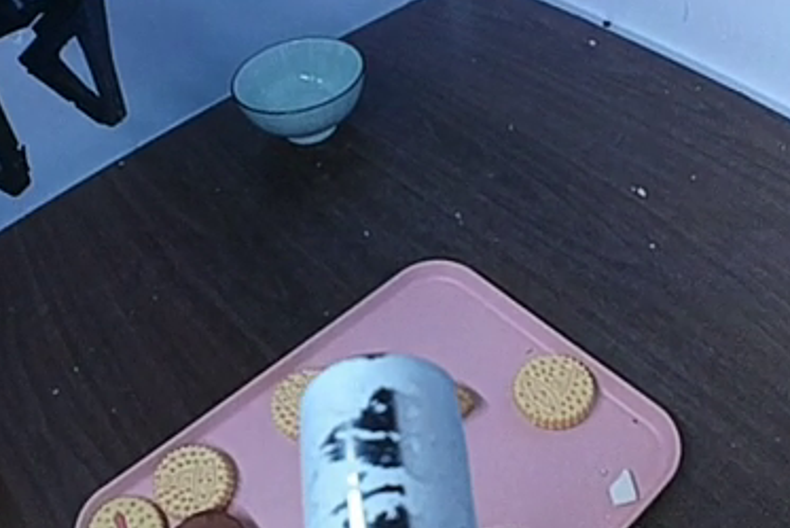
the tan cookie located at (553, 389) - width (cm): 5
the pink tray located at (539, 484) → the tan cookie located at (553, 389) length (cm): 6
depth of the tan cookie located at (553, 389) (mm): 401
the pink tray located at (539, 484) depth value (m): 0.37
